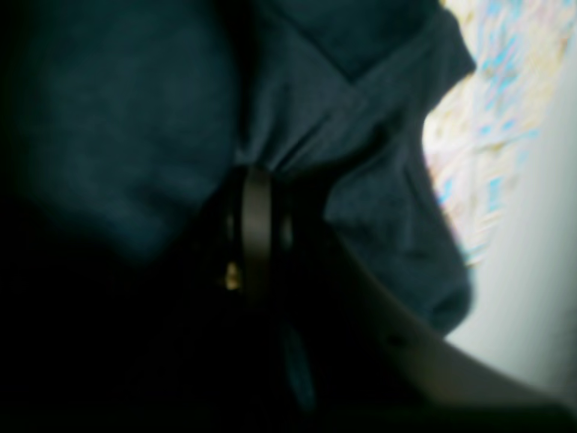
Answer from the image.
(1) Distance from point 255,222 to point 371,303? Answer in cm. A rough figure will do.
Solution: 4
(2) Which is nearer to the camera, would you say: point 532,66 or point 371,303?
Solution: point 371,303
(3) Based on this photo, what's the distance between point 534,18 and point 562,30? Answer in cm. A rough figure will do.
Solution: 4
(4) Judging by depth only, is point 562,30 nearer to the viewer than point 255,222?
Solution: no
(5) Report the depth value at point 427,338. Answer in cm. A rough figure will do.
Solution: 6
